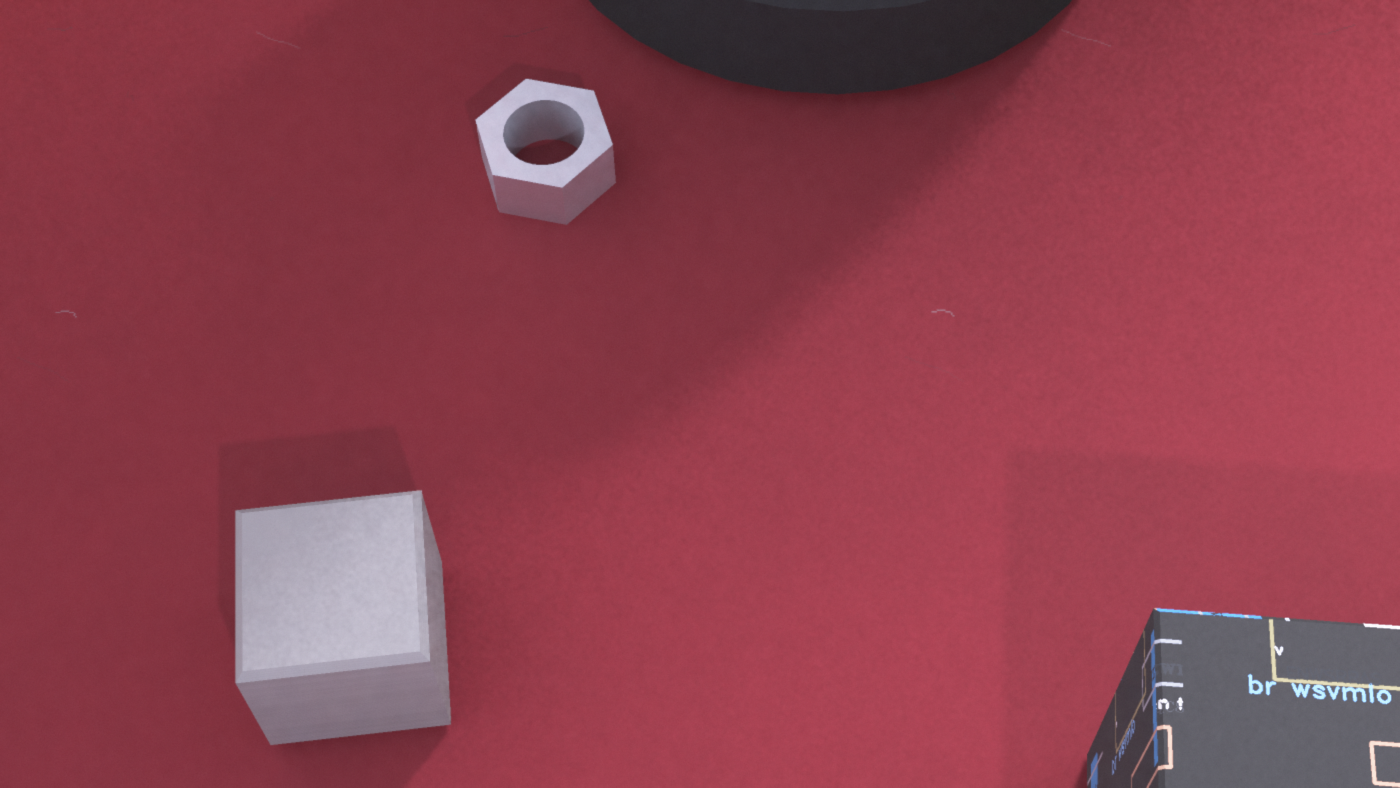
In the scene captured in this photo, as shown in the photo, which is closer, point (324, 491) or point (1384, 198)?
point (324, 491)

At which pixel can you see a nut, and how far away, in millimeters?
(539,122), 428 millimeters

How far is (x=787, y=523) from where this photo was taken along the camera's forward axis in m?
0.386

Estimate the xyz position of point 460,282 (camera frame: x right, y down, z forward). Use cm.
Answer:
(-5.0, -2.3, 41.5)

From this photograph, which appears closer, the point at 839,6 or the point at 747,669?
the point at 747,669

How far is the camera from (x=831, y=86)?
431 millimetres

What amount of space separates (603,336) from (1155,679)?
15.0 cm

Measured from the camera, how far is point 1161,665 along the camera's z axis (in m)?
0.300

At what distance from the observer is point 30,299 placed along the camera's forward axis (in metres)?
0.414

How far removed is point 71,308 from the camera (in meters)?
0.413

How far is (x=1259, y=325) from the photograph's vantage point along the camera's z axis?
40.7cm

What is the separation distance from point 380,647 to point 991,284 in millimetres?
151

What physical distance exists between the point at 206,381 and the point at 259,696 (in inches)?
3.32

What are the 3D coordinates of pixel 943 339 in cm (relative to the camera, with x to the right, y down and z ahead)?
(4.9, -1.1, 40.7)

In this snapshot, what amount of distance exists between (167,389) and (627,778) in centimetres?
12.4

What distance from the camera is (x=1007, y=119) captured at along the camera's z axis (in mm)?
434

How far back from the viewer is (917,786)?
360mm
